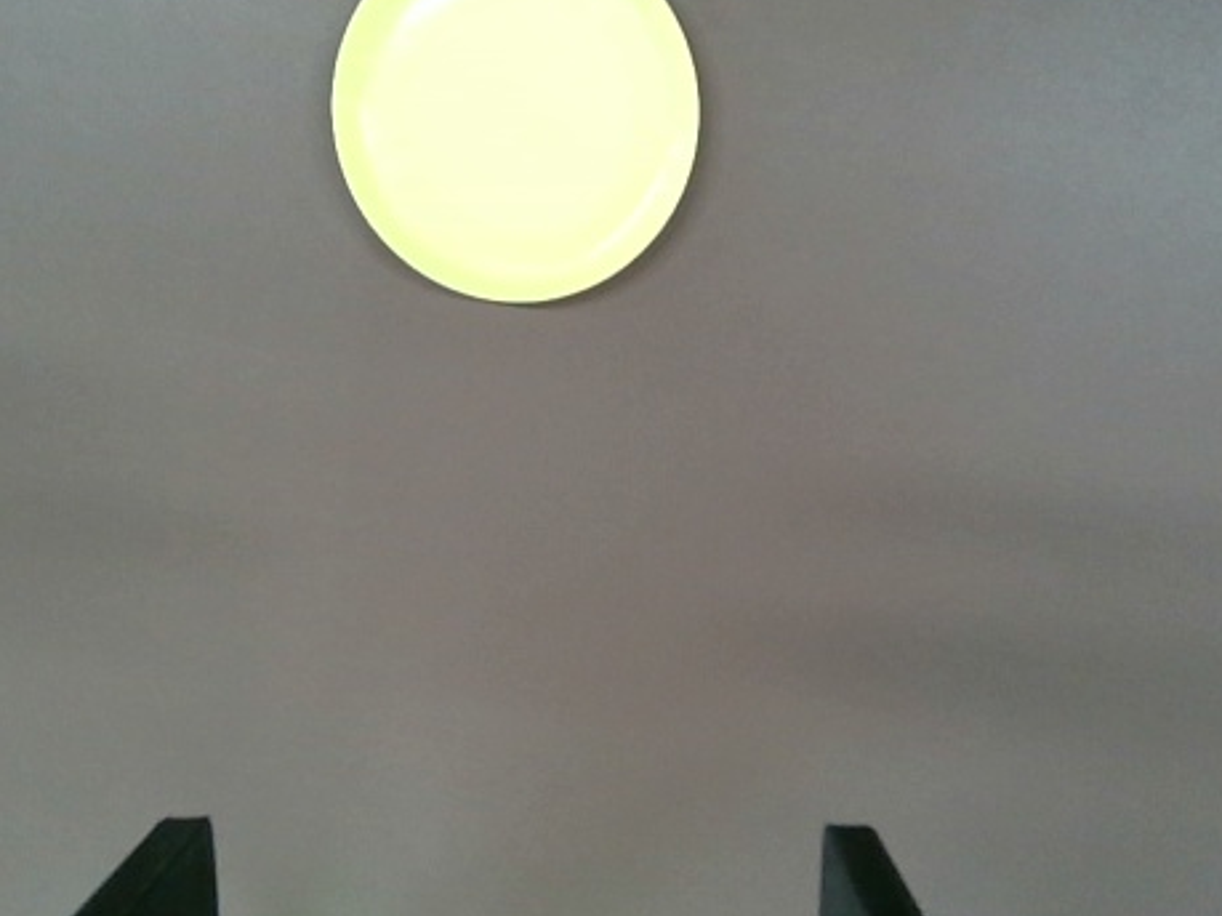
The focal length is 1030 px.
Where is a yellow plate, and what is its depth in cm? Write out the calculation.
Location: (517, 78)
Endpoints: (334, 110), (698, 110)
Size in pixels = 698 − 334 = 364 px
Real size ≈ 18.5 cm
Depth = focal length × real size ÷ size in pixels = 1030 × 18.5 ÷ 364 = 52.3 cm
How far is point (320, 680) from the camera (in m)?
0.63
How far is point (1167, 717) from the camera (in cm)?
61.6
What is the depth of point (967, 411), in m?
0.57
